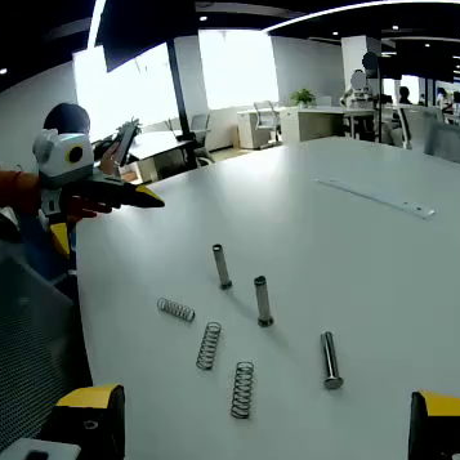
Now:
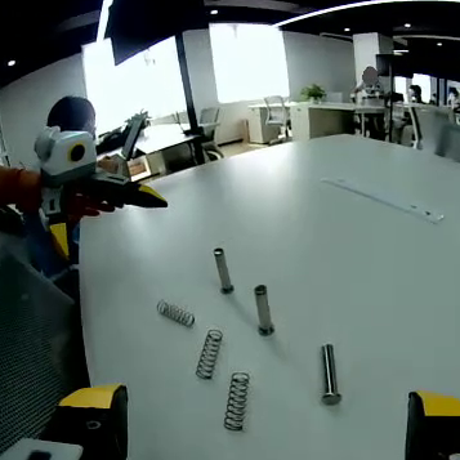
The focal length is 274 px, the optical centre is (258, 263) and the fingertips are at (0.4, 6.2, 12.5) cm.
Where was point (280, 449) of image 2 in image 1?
[284, 435]
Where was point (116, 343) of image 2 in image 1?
[116, 340]
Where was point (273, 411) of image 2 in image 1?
[276, 400]
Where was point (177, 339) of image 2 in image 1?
[177, 334]
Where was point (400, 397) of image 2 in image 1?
[402, 389]
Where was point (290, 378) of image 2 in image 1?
[291, 366]
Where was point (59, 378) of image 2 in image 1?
[59, 377]
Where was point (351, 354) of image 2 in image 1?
[350, 342]
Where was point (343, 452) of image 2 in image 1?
[347, 436]
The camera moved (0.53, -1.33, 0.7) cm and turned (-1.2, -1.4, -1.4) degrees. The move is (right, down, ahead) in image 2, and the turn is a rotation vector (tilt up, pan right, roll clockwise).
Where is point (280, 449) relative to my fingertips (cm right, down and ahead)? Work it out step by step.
Match in image 1: (284, 435)
Lens distortion: too large to triangulate
Estimated depth ≈ 17.5 cm
Right of the camera ≈ 1.6 cm
Down from the camera ≈ 14.2 cm
From the fingertips = (right, down, depth) − fingertips = (1.6, 14.2, 17.5) − (0.4, 6.2, 12.5) = (1.2, 8.0, 5.0) cm
Would the fingertips close on that exact spot? no
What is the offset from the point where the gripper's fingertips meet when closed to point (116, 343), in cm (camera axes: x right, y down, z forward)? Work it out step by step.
Match in image 1: (116, 340)
Lens distortion: too large to triangulate
Estimated depth ≈ 27.7 cm
Right of the camera ≈ -16.4 cm
Down from the camera ≈ 9.2 cm
From the fingertips = (right, down, depth) − fingertips = (-16.4, 9.2, 27.7) − (0.4, 6.2, 12.5) = (-16.8, 3.0, 15.2) cm
Would the fingertips close on that exact spot? no
